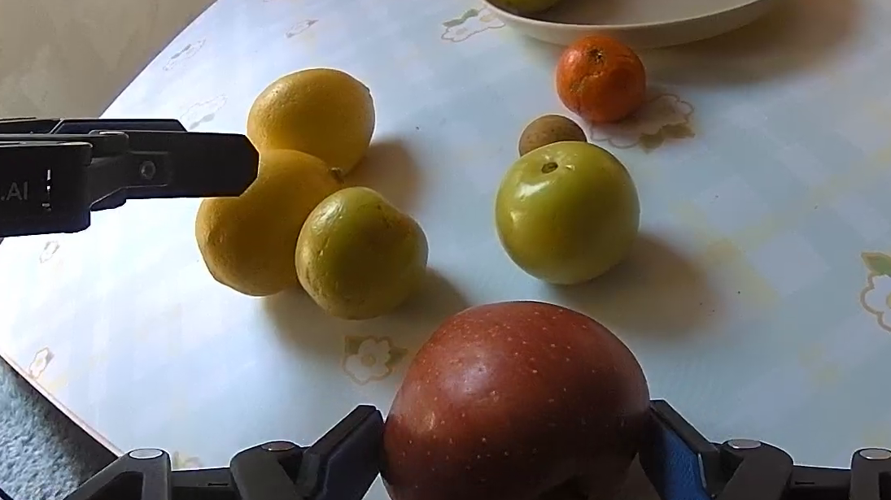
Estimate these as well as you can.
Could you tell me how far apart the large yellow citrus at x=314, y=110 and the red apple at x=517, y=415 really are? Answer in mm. 189 millimetres.
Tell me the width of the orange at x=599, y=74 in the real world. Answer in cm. 3.8 centimetres.
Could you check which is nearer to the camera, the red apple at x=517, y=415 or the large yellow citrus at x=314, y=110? The red apple.
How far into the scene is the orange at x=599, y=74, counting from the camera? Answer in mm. 239 millimetres.
